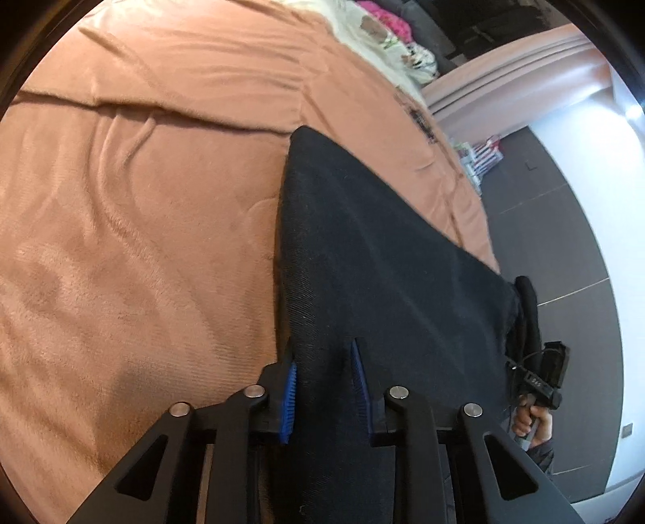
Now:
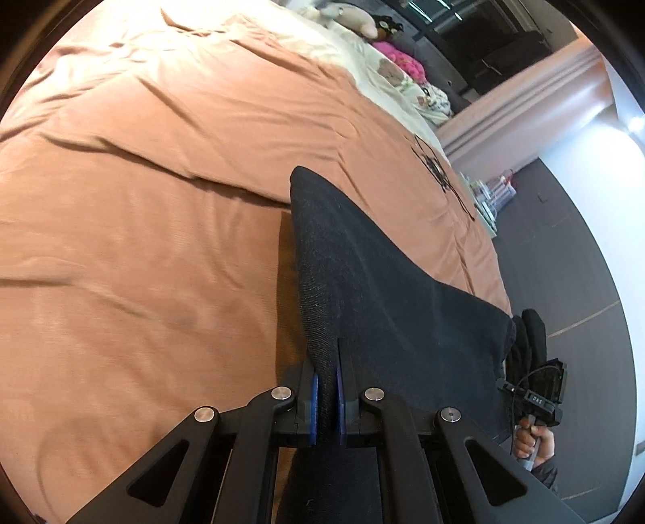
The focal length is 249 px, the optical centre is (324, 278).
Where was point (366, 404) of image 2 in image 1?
on the gripper
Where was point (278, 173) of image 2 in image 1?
[217, 95]
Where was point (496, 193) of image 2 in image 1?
[482, 156]
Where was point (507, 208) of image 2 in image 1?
[493, 173]
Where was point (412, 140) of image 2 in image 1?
[394, 90]
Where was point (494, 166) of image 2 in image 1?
[481, 130]
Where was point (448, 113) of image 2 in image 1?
[434, 73]
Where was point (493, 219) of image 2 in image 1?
[477, 182]
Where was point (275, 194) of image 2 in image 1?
[205, 112]
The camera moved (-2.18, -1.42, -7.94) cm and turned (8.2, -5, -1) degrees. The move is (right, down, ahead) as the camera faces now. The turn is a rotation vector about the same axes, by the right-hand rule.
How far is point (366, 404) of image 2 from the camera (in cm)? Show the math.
Same point in image 1: it moves with the camera, so can't triangulate
Estimated depth ≈ 7.2 cm
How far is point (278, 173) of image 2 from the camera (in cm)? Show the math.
Same point in image 1: (217, 95)
Lens distortion: too large to triangulate
Estimated depth ≈ 25.6 cm
